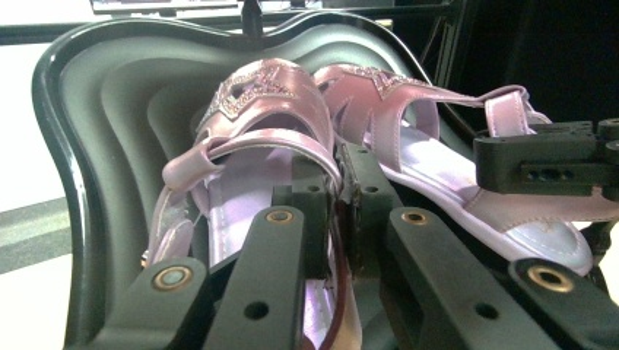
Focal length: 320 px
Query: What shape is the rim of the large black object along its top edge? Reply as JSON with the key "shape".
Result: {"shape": "wavy"}
Query: What is the depth value of point (313,253)? Measure in inches. A rough figure will do. Digits only.
Result: 3
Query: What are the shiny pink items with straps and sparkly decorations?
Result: They are a pair of sandals.
Query: camera to point (158,187) longer than camera to point (409,247)? Yes or no?
Result: Yes
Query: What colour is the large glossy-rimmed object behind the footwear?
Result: Black
Query: How much more distant from the viewpoint is the tray near (110,110) than the pink sandal near (256,94)? Measure in inches. A rough figure will do. Digits only.
Result: 2
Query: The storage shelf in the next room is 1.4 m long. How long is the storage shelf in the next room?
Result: 1.4 m
